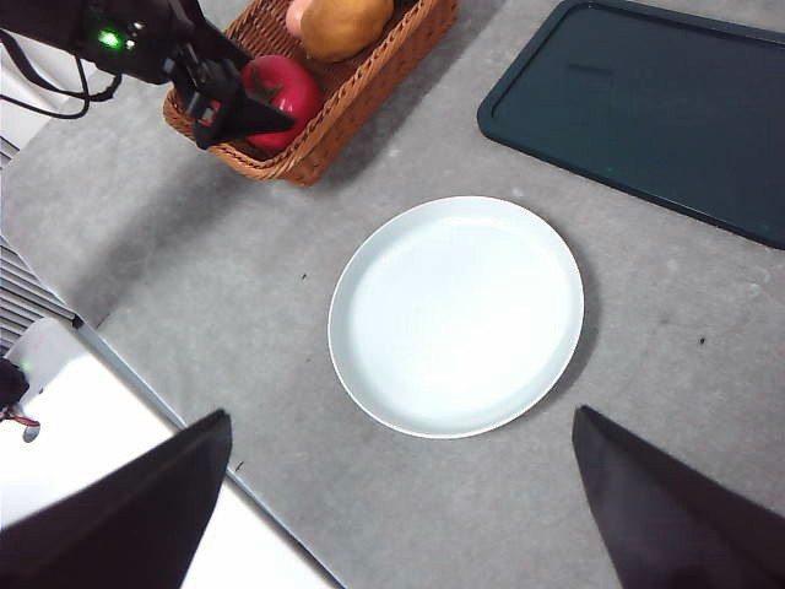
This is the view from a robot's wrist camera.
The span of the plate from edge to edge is 18.4 cm.
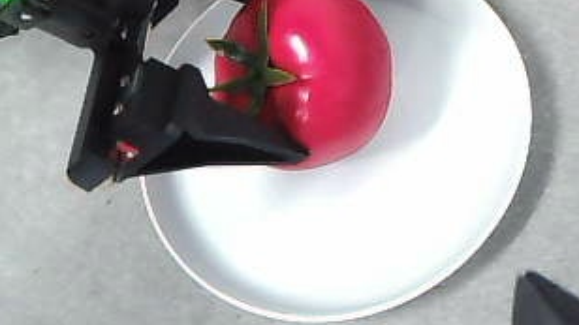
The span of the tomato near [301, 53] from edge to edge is 7.6 cm.
